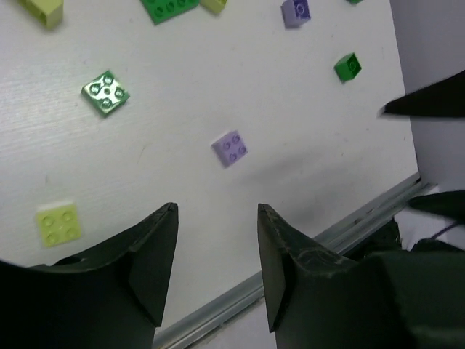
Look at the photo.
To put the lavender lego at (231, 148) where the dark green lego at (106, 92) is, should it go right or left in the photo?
left
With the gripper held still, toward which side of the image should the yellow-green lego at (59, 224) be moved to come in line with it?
right
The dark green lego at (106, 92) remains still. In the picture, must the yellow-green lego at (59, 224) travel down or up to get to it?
up
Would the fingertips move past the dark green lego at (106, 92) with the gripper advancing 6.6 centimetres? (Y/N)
N
